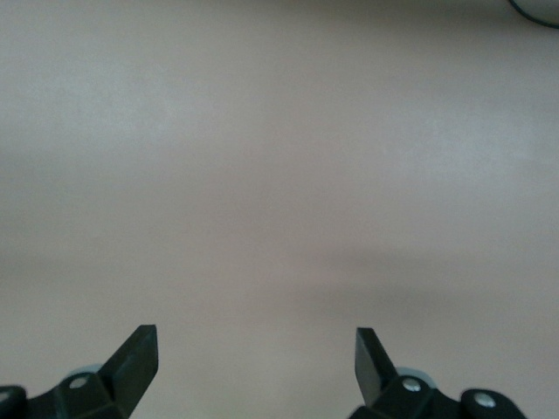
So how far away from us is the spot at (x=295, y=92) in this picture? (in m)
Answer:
0.57 m.
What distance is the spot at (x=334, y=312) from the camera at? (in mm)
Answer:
627 mm.
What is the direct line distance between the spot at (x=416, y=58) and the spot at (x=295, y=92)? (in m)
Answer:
0.22 m.
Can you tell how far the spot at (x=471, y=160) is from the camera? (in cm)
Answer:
61 cm.
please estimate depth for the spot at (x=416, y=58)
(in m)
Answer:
0.58 m.
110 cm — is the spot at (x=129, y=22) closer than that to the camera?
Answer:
Yes.
